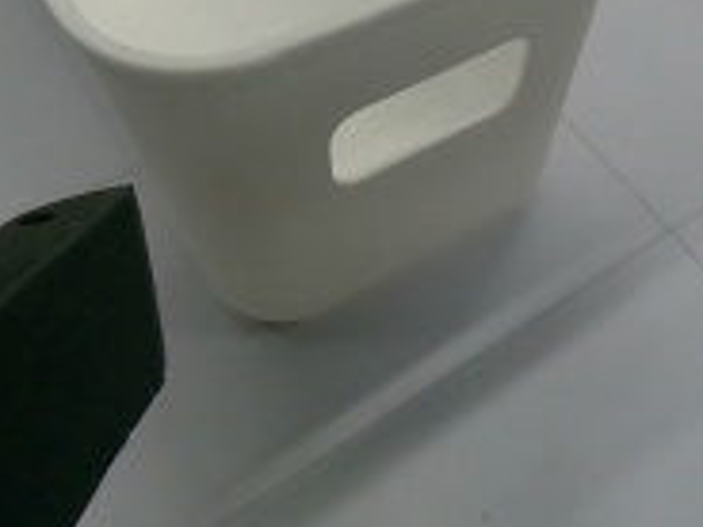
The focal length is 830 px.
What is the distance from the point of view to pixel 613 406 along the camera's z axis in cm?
18.3

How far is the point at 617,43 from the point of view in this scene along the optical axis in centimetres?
23.8

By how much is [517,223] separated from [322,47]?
4.07 inches

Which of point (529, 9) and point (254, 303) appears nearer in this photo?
point (529, 9)

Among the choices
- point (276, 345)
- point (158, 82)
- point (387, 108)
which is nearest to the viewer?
point (158, 82)

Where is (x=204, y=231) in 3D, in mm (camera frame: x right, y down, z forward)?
(-26, -6, 159)

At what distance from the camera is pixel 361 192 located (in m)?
0.159

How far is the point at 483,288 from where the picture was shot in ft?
0.657

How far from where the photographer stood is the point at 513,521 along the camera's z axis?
172 millimetres

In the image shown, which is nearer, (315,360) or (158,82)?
(158,82)

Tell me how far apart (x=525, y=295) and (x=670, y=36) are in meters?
0.101

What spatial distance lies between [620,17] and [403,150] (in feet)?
0.407

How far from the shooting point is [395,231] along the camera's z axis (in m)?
0.181

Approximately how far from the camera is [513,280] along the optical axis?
0.659ft

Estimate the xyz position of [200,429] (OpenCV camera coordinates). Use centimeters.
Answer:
(-3.2, 3.7, 18.9)

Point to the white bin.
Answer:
(319,5)

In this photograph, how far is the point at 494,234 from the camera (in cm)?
20.8
